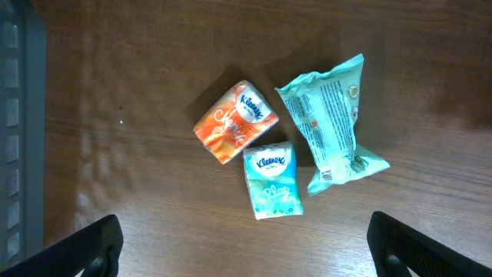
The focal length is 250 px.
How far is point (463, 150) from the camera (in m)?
0.264
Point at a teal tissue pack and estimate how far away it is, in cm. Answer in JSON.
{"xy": [273, 182], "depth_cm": 25.4}
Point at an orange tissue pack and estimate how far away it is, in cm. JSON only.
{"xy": [236, 121], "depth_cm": 25.1}
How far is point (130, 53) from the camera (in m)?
0.272
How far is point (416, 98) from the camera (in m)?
0.258
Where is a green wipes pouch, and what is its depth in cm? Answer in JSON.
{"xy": [332, 124], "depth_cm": 22.3}
